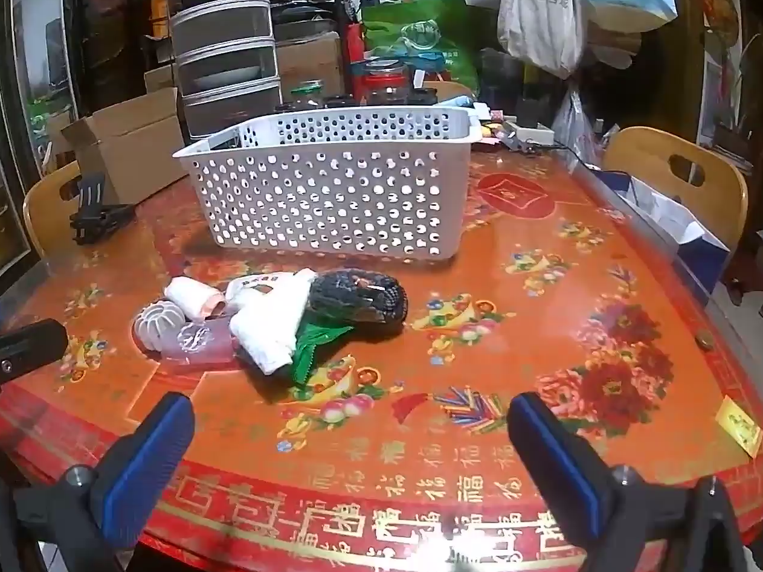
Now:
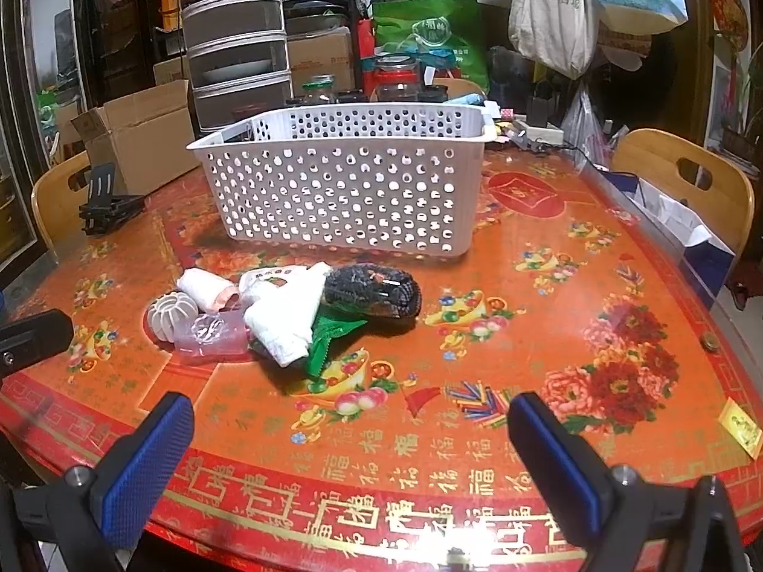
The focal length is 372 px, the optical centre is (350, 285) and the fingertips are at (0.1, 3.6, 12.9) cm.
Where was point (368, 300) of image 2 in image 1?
[354, 305]
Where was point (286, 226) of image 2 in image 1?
[272, 232]
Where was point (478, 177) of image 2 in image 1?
[465, 179]
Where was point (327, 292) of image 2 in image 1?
[312, 299]
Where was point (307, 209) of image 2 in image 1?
[294, 216]
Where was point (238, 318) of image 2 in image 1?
[224, 326]
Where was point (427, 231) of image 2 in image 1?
[414, 234]
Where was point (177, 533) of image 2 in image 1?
[165, 542]
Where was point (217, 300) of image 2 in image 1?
[204, 308]
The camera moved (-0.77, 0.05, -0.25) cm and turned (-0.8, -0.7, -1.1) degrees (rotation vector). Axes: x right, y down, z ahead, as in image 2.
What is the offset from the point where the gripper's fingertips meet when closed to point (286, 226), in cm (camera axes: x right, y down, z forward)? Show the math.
Same point in image 1: (272, 232)
Lens distortion: small
Without the rotation = (272, 232) rotated by (0.8, 0.7, 1.1) degrees = (278, 225)
Parallax in x = 278 - 286 = -8 px, too small to triangulate
Depth by eye: about 37.2 cm
Right of the camera: about -6.6 cm
Down from the camera: about -6.0 cm
From the fingertips = (right, down, depth) - fingertips = (-6.6, -6.0, 37.2) - (0.1, 3.6, 12.9) = (-6.7, -9.6, 24.3) cm
Between the fingers? no
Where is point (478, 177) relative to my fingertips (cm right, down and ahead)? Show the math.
Same point in image 1: (465, 179)
Lens distortion: small
Without the rotation = (465, 179) rotated by (0.8, 0.7, 1.1) degrees = (473, 175)
Parallax in x = 473 - 478 = -5 px, too small to triangulate
Depth by eye: about 29.4 cm
Right of the camera: about 10.9 cm
Down from the camera: about -9.2 cm
From the fingertips = (right, down, depth) - fingertips = (10.9, -9.2, 29.4) - (0.1, 3.6, 12.9) = (10.8, -12.8, 16.5) cm
Between the fingers? no
